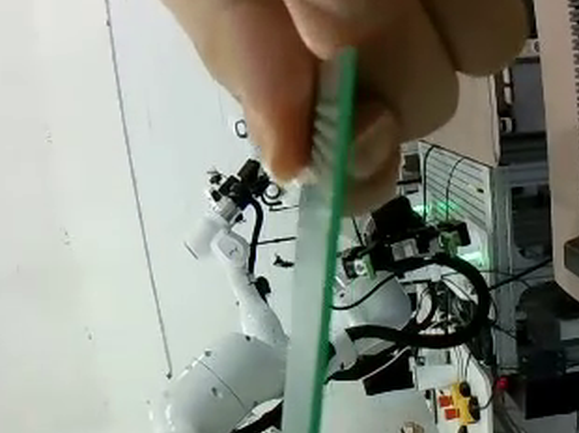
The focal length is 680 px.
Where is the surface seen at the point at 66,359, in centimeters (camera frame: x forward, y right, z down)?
(544.6, -191.6, 118.5)

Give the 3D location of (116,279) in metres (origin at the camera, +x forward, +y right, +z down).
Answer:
(5.360, -1.411, 0.491)

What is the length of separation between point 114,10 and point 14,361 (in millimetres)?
3036

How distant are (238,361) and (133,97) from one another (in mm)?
4431

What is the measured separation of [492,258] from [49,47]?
4094mm

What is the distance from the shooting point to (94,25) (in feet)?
15.878

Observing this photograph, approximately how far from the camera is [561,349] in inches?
77.77

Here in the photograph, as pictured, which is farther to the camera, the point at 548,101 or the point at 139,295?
the point at 139,295

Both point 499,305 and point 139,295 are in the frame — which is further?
point 139,295

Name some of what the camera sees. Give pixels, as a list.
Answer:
- PCB [320,297]

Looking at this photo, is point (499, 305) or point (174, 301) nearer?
point (499, 305)

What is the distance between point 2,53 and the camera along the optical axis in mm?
4800

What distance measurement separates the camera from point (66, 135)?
502.3cm

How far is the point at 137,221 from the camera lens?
5.261 m

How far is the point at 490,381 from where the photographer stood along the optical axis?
1.893 m

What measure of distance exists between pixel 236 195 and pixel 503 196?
0.731 meters

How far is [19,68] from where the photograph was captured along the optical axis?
484.5 cm

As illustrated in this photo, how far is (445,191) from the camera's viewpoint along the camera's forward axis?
2.326 meters
